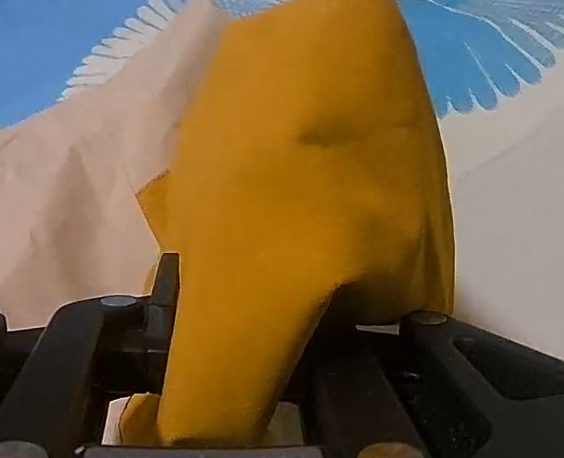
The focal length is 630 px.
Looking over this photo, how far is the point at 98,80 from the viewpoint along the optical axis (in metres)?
0.49

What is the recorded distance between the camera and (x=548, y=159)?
0.30 metres

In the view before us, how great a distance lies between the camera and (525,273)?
0.26 meters

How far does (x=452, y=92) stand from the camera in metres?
0.35

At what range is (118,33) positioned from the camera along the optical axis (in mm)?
542

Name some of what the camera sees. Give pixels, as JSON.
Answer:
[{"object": "yellow sleeve", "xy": [313, 165]}]

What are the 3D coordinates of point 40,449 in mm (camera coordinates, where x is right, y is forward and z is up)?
(-24, 61, -24)

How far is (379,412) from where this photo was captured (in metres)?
0.07

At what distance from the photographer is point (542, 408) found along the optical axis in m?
0.07

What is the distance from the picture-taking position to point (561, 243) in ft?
0.86
